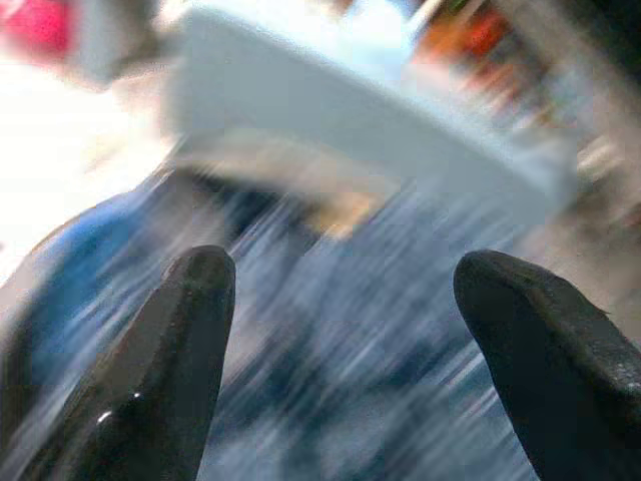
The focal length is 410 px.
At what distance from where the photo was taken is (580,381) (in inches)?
2.39

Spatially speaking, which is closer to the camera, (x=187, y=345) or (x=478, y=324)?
(x=187, y=345)

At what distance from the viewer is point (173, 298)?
7.3 centimetres

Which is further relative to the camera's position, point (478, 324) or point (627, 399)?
point (478, 324)

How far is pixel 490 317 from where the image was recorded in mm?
89

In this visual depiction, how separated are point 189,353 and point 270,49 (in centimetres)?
28.4

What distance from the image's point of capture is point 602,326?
2.61 inches

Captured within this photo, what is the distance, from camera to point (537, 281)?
3.06 inches

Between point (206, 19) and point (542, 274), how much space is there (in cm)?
29.4

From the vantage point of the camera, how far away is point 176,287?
0.077 m

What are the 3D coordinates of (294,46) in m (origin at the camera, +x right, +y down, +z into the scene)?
(-0.021, -0.142, 0.300)

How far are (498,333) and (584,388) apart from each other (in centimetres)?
2.6

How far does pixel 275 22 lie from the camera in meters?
0.290

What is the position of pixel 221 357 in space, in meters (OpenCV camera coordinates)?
(-0.023, 0.026, 0.091)

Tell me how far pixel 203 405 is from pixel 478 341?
0.063 m

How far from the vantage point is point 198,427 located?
0.243 ft

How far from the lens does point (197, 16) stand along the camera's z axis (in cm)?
28.9

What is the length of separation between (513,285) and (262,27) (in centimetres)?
27.8

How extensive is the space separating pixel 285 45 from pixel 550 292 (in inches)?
11.05

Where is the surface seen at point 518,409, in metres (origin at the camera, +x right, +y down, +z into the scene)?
(0.037, 0.032, 0.077)
